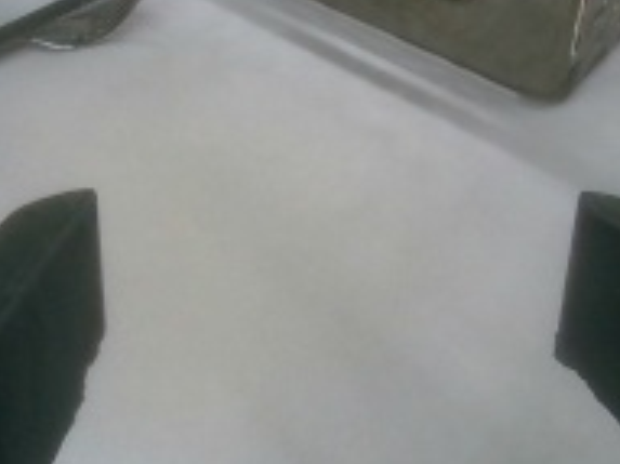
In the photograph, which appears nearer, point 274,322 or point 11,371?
point 11,371

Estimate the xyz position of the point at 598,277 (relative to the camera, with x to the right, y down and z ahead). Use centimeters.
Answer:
(3.7, 0.6, 9.3)

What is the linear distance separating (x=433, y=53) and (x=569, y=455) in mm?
152

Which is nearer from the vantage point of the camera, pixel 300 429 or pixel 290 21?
pixel 300 429

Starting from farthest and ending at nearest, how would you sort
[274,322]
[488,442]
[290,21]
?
[290,21] → [274,322] → [488,442]

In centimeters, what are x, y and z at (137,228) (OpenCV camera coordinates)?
(-6.0, -0.1, 24.1)

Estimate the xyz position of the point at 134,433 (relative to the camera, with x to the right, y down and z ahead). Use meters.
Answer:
(-0.049, 0.056, 0.198)

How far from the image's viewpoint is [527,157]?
238 mm

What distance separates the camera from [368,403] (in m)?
0.195

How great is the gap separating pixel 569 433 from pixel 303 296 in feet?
0.266

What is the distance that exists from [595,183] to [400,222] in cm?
6.2

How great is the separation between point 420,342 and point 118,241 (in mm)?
107

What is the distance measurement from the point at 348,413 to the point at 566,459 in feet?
0.180

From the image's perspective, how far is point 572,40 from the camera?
0.744ft

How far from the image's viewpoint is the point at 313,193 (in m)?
0.240

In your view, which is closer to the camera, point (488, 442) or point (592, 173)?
point (488, 442)

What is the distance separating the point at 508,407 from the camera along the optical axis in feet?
0.625

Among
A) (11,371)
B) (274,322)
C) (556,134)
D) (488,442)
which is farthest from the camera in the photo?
(556,134)

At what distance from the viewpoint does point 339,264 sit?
0.222 m

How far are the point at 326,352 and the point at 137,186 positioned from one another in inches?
3.79

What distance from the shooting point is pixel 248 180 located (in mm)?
248

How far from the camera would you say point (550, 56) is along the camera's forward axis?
23.2cm

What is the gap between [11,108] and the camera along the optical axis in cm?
28.8
